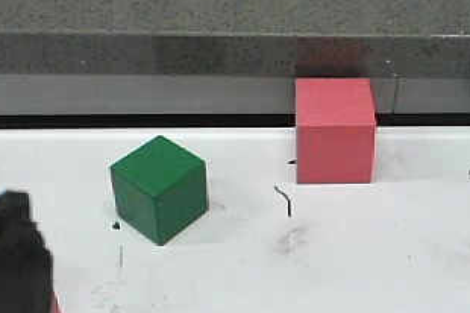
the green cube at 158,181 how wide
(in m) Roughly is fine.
around 0.07 metres
